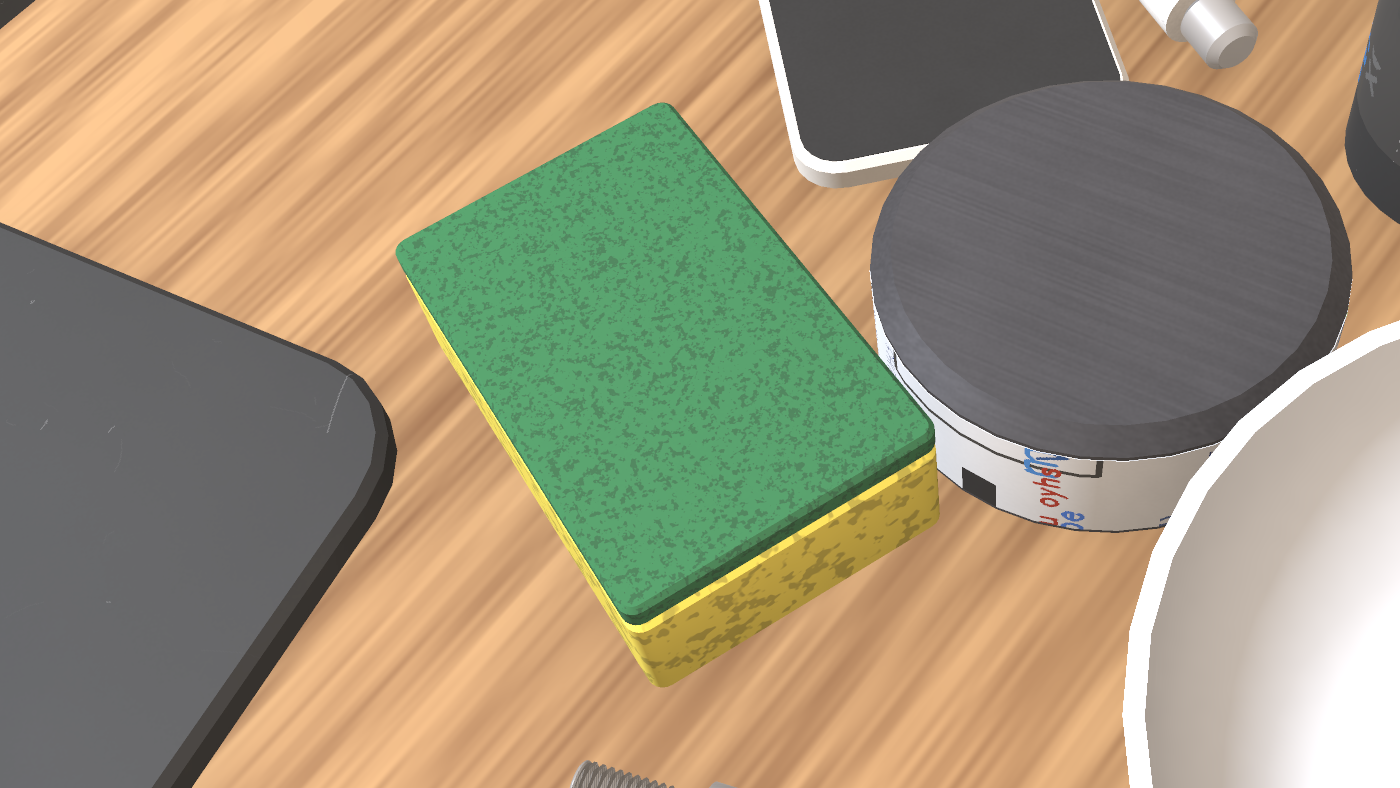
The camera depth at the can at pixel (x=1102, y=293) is 30cm.
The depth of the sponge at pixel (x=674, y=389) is 30cm.
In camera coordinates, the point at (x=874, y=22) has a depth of 38cm.
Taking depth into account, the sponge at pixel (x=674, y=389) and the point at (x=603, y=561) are 4cm apart.
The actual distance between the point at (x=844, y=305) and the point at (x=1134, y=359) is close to 7cm.
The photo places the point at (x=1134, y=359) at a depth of 29cm.
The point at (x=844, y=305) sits 35cm from the camera.
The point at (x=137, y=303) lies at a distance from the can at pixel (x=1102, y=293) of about 20cm.
